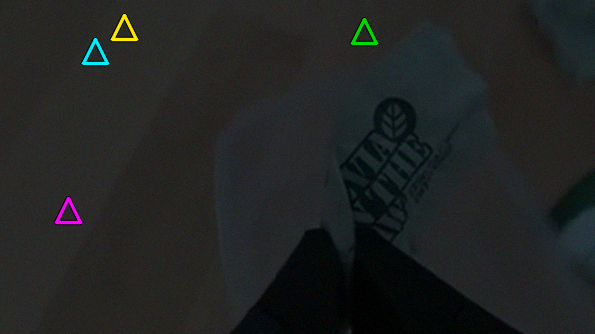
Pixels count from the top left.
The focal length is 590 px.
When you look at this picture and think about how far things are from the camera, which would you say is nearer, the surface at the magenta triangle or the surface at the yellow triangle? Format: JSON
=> {"answer": "surface at the magenta triangle"}
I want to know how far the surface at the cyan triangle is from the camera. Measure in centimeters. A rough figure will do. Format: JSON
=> {"answer_cm": 26}
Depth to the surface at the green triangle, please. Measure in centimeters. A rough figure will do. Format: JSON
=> {"answer_cm": 28}
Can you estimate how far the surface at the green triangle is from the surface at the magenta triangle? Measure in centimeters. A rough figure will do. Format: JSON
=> {"answer_cm": 15}
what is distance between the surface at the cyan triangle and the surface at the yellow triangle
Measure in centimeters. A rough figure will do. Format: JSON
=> {"answer_cm": 2}
